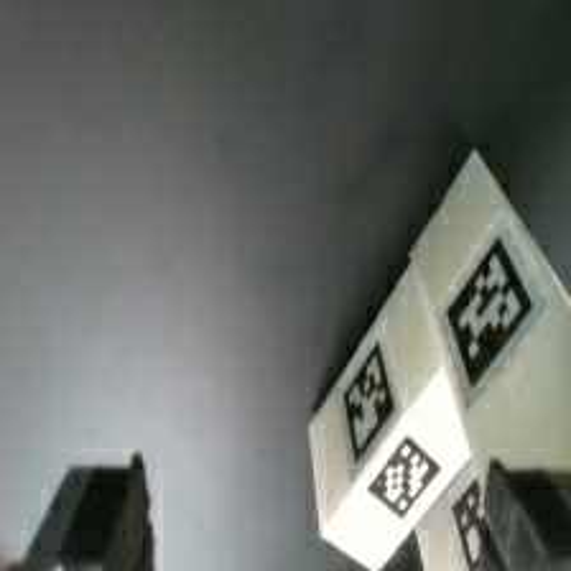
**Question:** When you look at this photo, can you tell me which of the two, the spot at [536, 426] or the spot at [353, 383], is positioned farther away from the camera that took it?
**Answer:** the spot at [353, 383]

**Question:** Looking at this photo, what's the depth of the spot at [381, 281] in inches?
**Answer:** roughly 6.2 inches

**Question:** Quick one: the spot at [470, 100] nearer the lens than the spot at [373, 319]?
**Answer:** yes

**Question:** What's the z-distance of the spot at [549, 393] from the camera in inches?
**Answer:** roughly 4.2 inches

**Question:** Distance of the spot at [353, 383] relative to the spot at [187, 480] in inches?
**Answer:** roughly 3.3 inches

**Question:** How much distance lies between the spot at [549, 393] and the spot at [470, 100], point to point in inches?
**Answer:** roughly 2.3 inches

